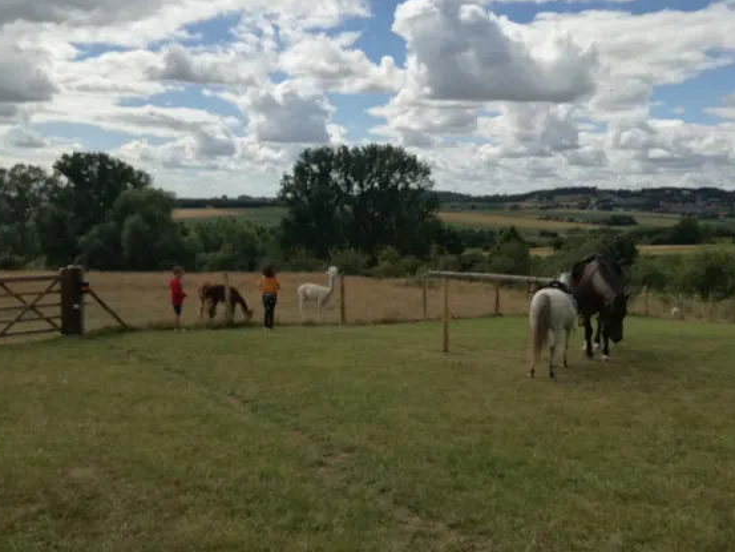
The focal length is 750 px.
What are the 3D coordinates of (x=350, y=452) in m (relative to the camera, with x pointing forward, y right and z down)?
(8.82, -0.20, 2.06)

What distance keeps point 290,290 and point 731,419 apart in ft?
100.0

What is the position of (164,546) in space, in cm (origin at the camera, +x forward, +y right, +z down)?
(629, -167, 222)

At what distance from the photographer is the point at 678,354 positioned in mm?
14956

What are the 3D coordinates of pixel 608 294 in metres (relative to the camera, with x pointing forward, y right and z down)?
(14.00, 4.52, 0.35)

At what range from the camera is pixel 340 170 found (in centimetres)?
7781

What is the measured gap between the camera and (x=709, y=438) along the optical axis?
8.97 m

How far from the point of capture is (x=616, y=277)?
14.5m

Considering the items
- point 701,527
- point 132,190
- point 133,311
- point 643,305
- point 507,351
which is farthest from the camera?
point 132,190

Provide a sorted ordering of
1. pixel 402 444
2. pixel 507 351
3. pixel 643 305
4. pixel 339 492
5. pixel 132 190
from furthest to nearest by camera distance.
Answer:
pixel 132 190 > pixel 643 305 > pixel 507 351 > pixel 402 444 > pixel 339 492

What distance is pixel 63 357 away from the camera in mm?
16064

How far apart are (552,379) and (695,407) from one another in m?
2.73

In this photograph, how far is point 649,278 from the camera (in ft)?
166

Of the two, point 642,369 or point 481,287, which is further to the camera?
point 481,287

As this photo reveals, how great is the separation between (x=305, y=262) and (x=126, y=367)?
56.4 m

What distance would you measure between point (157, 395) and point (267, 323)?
9.40 m

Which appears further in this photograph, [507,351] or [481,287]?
[481,287]

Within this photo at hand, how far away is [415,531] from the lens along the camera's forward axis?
6.55 m

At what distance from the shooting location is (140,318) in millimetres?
23332

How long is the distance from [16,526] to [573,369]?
9.68 m

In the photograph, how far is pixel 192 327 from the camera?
21234mm

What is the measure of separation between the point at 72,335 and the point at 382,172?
6079 centimetres
